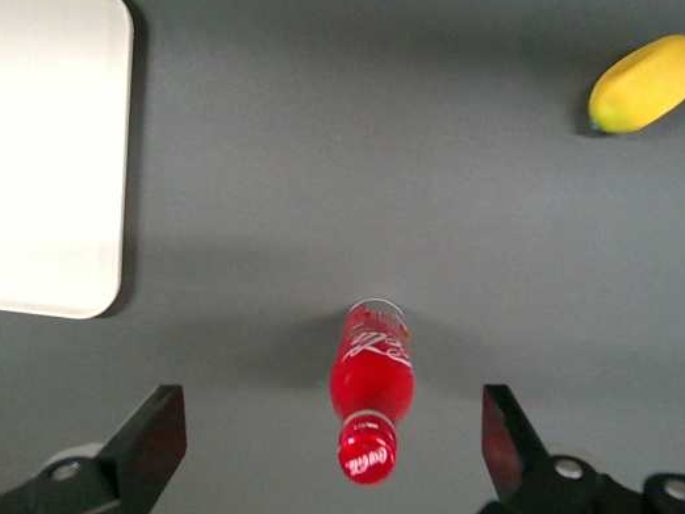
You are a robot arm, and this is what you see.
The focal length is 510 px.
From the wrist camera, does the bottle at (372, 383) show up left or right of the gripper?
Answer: right
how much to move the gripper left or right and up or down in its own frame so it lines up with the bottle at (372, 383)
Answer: 1.6 centimetres right, 5.1 centimetres down
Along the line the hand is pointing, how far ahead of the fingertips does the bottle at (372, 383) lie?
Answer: 11.7 centimetres
